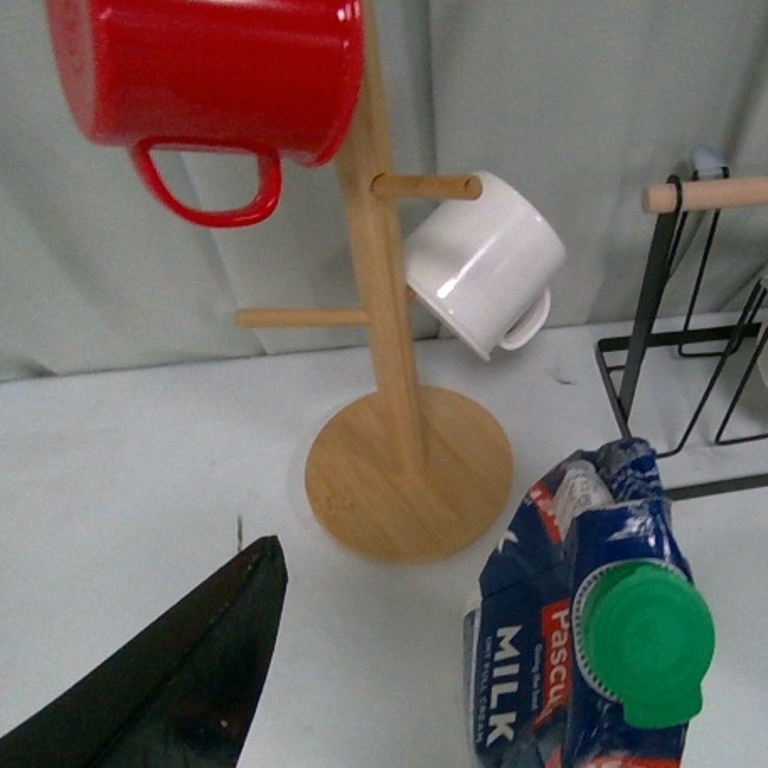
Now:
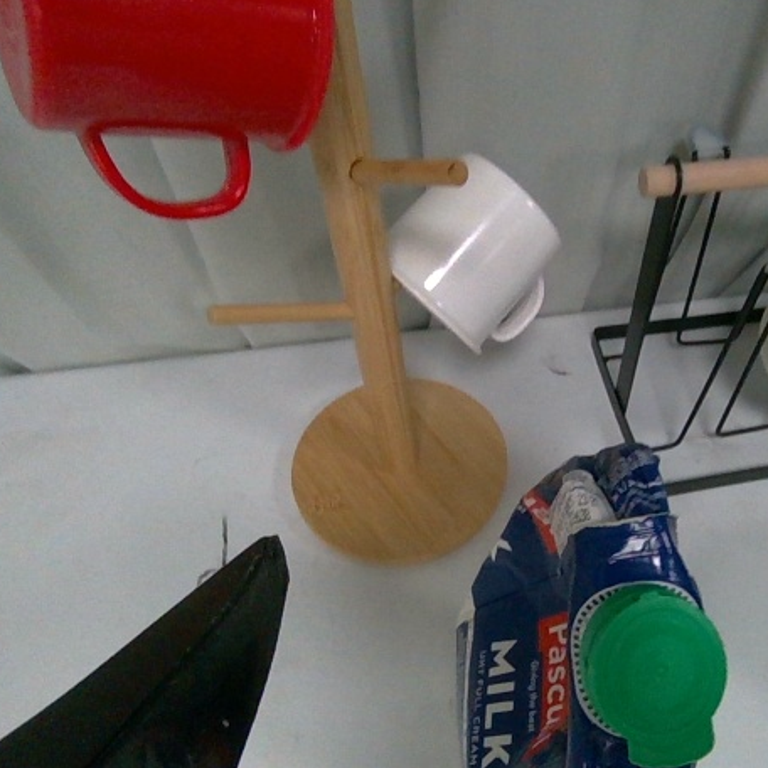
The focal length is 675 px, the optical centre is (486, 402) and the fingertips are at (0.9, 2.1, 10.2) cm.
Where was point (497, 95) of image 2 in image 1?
[508, 116]
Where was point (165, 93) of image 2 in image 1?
[210, 112]
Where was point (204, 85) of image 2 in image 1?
[246, 105]
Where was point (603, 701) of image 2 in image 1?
[601, 665]
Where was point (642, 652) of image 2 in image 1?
[637, 620]
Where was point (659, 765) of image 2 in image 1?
[652, 725]
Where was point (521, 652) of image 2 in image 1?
[526, 636]
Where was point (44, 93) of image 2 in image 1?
[104, 112]
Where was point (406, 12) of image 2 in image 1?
[425, 40]
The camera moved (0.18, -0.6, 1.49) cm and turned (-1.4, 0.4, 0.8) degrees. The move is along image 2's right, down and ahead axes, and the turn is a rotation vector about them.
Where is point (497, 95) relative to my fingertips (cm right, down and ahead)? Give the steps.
Same point in image 1: (508, 116)
Lens distortion: small
Corrected for the turn = (508, 116) rotated by (1.4, -0.4, -0.8) degrees = (499, 96)
Parallax in x = 499 − 497 = 2 px, too small to triangulate
Depth by eye ≈ 31.3 cm
Right of the camera ≈ 0.5 cm
Down from the camera ≈ -14.4 cm
Offset = (right, down, depth) − fingertips = (0.5, -14.4, 31.3) − (0.9, 2.1, 10.2) = (-0.4, -16.5, 21.1) cm
Between the fingers? no
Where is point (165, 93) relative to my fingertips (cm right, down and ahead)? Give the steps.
Same point in image 1: (210, 112)
Lens distortion: small
Corrected for the turn = (210, 112) rotated by (1.4, -0.4, -0.8) degrees = (197, 95)
Parallax in x = 197 − 165 = 32 px
Pixels from centre = 197 − 486 = -289 px
Depth = (focal length × move right − pixels from centre × move ahead) / parallax = (675 × 0.18 − (-289) × 1.49) / 32 = (121.5 − (-430.61)) / 32 = 552.11 / 32 = 17.3 cm
Right of the camera = (x − centre x) × depth / focal length = (165 − 486) × 17.3 / 675 = -8.2 cm
Down from the camera = (y − centre y) × depth / focal length = (93 − 402) × 17.3 / 675 = -7.9 cm
Offset = (right, down, depth) − fingertips = (-8.2, -7.9, 17.3) − (0.9, 2.1, 10.2) = (-9.1, -10.0, 7.1) cm
Between the fingers? no
